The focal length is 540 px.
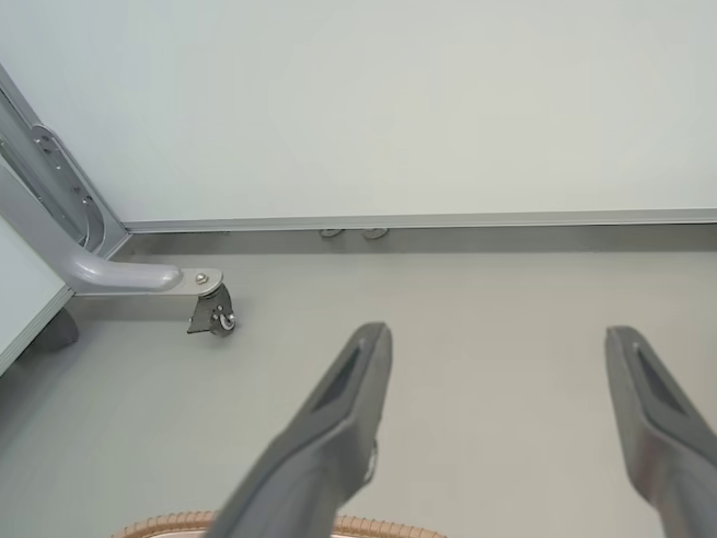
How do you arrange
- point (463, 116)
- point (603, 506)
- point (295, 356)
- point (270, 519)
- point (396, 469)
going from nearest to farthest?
point (270, 519)
point (603, 506)
point (396, 469)
point (463, 116)
point (295, 356)

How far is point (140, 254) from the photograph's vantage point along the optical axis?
40.35 inches

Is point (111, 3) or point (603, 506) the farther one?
point (111, 3)

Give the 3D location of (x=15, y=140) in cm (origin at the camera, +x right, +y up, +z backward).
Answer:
(-43.3, 16.0, -80.9)

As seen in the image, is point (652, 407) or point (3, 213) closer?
point (652, 407)

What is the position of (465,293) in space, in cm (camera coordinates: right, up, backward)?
(14.0, -3.0, -70.8)

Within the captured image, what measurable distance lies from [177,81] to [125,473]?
1.518ft

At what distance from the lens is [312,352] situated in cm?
71.3

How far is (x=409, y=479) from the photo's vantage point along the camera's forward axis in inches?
20.73

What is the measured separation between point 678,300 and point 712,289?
0.148 ft

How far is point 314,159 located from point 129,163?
0.933ft

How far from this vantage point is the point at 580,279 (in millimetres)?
660

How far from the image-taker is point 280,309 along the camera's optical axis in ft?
2.62

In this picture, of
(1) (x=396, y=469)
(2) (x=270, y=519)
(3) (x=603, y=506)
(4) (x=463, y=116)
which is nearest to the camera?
(2) (x=270, y=519)

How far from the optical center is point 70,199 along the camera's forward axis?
2.903 ft

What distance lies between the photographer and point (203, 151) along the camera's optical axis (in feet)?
2.56

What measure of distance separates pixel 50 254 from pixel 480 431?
24.04 inches

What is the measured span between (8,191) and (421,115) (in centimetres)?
50.7

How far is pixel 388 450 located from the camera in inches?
21.94

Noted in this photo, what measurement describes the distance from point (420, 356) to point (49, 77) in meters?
0.58

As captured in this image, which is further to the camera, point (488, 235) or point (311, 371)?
point (488, 235)

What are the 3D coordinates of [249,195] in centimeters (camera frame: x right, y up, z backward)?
(-14.5, 9.9, -80.8)

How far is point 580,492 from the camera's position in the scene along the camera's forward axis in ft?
1.49
